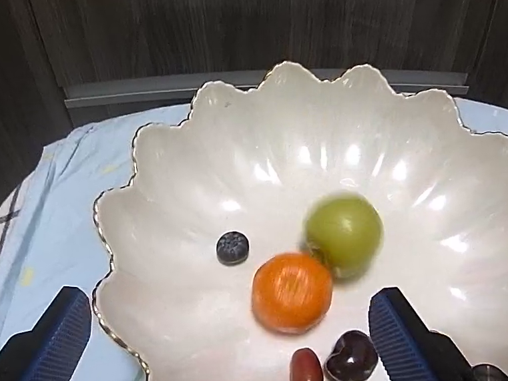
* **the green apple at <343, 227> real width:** 43 mm
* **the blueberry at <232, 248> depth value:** 258 mm
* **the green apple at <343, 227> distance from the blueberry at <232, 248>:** 73 mm
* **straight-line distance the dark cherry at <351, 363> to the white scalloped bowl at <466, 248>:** 127 mm
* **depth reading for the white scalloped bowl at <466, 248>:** 253 mm
